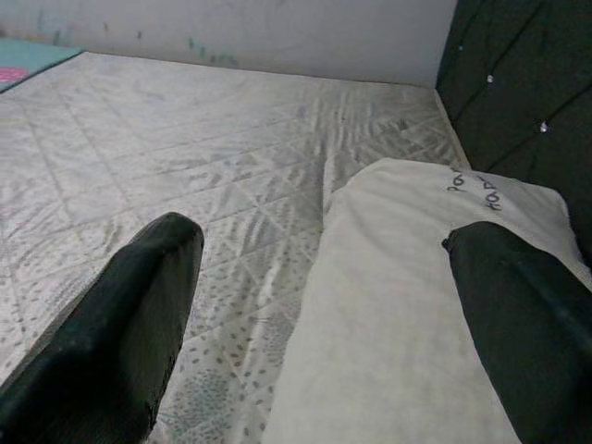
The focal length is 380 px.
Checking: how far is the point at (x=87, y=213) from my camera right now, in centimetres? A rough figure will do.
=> 68 cm
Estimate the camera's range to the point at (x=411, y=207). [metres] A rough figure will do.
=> 0.48 m
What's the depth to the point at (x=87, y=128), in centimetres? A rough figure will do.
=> 93 cm
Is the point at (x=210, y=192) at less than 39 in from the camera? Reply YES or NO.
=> YES
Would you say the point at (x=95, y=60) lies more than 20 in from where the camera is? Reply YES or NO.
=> YES
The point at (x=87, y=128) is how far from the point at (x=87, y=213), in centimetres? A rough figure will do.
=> 36 cm
